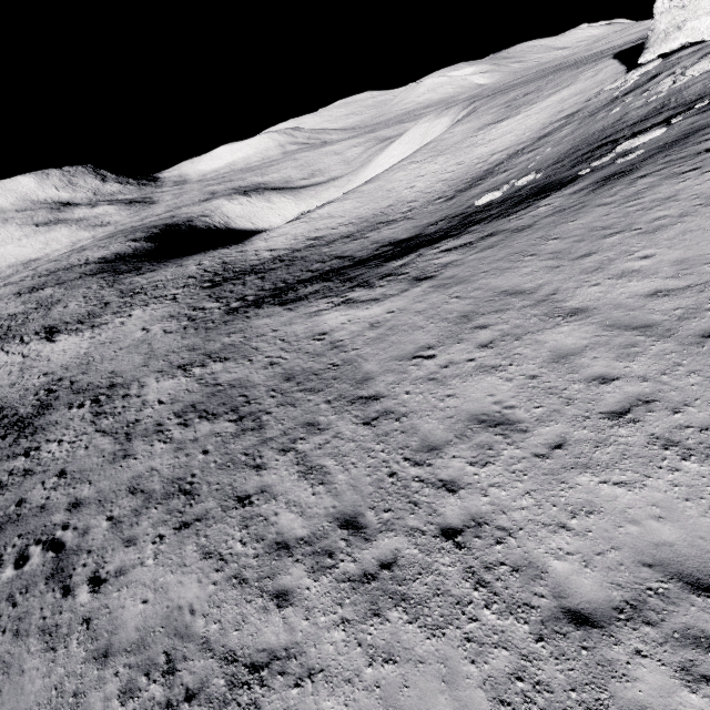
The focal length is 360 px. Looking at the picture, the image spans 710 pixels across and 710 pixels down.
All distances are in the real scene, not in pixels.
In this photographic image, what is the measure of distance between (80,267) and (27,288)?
33.3 ft

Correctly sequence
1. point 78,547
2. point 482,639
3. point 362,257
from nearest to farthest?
1. point 482,639
2. point 78,547
3. point 362,257

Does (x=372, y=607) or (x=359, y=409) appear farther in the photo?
(x=359, y=409)

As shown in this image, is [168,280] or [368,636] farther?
[168,280]

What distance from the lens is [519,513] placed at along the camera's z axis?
21.6 ft

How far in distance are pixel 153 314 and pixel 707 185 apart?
3934 centimetres

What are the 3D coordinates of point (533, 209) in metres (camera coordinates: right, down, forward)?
(8.96, -7.34, 17.86)

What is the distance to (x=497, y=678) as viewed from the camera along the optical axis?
496 centimetres

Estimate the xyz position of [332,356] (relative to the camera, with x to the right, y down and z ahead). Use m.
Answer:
(-0.94, 0.07, 14.73)

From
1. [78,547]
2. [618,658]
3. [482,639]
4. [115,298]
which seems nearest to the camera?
[618,658]

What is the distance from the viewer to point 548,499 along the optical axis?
6.52m

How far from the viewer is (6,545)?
1208 centimetres

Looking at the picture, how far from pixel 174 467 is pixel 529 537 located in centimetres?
1130

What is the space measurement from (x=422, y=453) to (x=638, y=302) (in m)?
6.88

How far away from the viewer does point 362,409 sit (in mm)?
10953

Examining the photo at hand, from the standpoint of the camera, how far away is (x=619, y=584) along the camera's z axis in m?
5.19

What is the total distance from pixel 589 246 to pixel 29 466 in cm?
2493

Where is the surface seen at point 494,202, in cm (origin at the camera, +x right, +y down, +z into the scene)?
(949, -1040, 2420)

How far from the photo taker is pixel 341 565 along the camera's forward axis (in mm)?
7234

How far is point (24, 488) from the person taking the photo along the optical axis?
14.8 meters

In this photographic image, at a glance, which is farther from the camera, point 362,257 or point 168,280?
point 168,280

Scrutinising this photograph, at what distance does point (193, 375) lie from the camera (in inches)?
747

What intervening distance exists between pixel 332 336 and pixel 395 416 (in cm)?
730
